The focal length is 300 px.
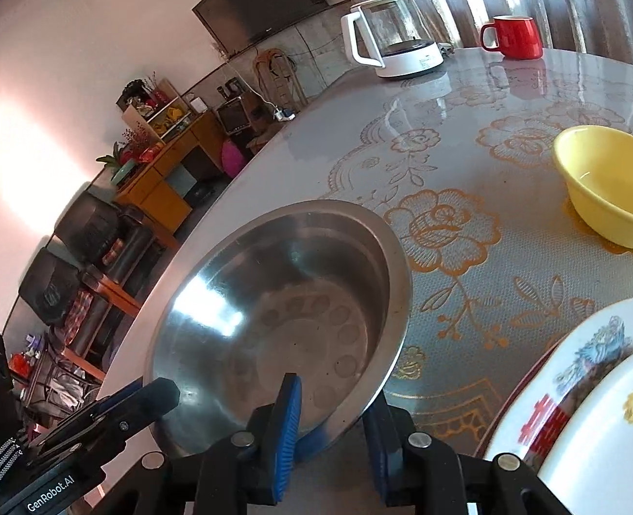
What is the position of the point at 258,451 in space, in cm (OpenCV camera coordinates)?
(-1.8, 5.5, 7.2)

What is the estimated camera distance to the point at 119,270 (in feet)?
6.68

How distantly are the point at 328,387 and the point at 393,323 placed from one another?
0.06 metres

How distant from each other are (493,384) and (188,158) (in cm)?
318.1

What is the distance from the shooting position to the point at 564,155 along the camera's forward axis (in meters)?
0.14

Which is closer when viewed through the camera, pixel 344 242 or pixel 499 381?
pixel 499 381

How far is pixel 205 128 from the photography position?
8.297 feet

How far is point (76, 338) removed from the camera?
1.73 m

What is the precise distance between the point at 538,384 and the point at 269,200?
0.33m

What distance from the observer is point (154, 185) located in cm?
227.2

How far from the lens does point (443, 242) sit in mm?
193

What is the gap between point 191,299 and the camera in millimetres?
199

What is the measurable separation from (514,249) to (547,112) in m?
0.23

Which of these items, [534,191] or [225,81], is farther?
[225,81]

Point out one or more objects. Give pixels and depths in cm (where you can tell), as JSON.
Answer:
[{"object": "red mug", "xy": [514, 36]}, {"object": "round bench", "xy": [507, 124], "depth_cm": 25.2}, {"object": "glass kettle", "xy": [393, 31]}, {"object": "smooth yellow plastic bowl", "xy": [621, 187]}]

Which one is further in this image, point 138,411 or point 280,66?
point 280,66

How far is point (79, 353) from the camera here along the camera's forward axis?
174.7 centimetres

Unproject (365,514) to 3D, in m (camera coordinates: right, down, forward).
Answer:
(0.023, 0.123, 0.104)
